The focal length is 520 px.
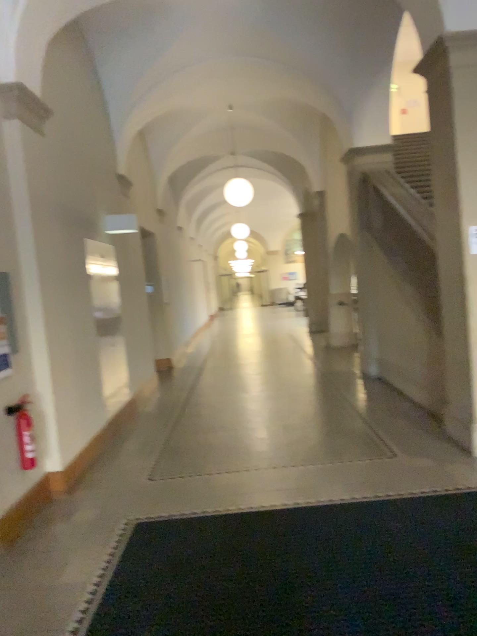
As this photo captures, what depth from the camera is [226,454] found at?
473 cm

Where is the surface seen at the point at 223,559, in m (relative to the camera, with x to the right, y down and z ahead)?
(-0.08, 1.42, 3.00)

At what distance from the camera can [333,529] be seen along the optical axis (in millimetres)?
3213

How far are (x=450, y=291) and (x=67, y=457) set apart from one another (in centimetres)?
355

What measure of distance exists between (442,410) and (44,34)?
191 inches

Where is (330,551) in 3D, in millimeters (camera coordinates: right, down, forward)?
(525, 1357, 2959)

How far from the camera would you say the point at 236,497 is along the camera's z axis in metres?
3.82

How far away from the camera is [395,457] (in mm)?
4273

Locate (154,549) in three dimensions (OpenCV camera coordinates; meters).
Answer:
(-0.50, 1.44, 3.17)

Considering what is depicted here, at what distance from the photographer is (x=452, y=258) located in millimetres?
4355

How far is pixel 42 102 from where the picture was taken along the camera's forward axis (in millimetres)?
4465

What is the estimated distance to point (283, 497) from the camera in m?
3.75

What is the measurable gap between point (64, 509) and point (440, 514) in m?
2.65

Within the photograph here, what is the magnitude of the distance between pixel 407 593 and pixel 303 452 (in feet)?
6.90

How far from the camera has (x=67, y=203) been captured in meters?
4.88

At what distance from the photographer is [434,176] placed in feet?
14.7

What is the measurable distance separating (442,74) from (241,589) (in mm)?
3966

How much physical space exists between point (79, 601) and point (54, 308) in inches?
94.7
